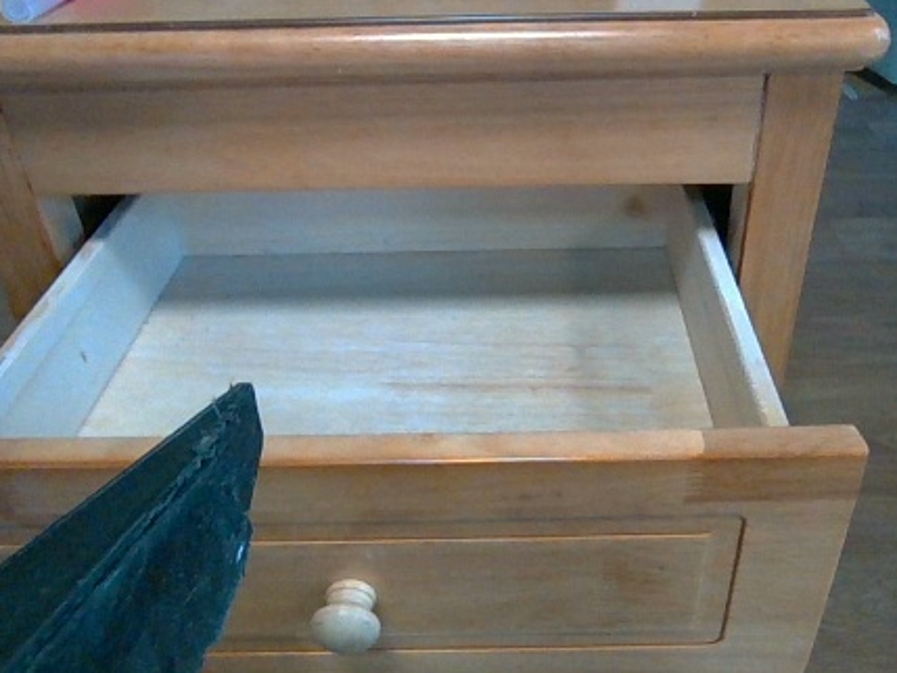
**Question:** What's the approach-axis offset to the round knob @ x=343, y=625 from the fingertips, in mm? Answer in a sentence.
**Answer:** The along-axis distance from the fingertips to the round knob @ x=343, y=625 works out to 107 millimetres.

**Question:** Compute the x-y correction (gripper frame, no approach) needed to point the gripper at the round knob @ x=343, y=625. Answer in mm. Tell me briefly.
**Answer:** The gripper should go 71 millimetres left and 204 millimetres down.

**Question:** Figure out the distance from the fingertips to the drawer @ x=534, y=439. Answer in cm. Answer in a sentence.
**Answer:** The drawer @ x=534, y=439 is located 19.3 centimetres from the end effector's fingertips.

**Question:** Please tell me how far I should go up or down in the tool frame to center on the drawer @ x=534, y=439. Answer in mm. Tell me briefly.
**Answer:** You'd move 139 millimetres down.

